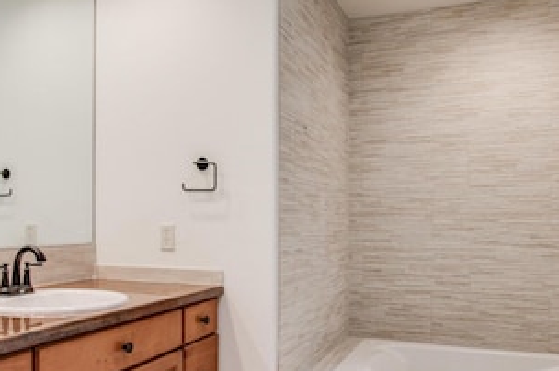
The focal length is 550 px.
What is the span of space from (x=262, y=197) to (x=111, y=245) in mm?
757

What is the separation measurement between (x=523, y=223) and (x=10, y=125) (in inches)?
100

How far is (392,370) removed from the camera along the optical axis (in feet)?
9.46

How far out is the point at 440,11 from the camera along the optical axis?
3246mm

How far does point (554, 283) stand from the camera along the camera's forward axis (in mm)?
2990

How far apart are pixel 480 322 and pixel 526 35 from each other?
1519mm

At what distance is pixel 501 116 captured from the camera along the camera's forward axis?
3.11 metres

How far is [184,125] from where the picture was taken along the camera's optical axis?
233 cm

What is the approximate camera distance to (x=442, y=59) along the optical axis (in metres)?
3.22

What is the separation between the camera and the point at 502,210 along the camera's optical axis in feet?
10.1

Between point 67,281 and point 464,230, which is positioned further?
point 464,230

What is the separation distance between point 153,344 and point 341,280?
1532mm

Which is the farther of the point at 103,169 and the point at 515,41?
the point at 515,41

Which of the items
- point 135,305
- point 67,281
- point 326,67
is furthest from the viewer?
point 326,67

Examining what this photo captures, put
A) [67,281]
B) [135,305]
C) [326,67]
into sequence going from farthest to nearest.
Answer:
1. [326,67]
2. [67,281]
3. [135,305]

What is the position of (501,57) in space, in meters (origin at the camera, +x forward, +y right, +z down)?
(3.13, 1.15, -0.67)

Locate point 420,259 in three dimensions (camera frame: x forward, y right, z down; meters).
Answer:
(3.19, 0.77, 0.42)

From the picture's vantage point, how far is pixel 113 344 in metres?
1.56

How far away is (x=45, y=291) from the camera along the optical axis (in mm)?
1960

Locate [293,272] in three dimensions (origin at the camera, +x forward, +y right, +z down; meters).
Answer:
(2.35, 0.05, 0.37)

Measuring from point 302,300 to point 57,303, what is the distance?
1067mm

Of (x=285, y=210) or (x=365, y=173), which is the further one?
(x=365, y=173)

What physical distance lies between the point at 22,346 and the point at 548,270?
2.64 m
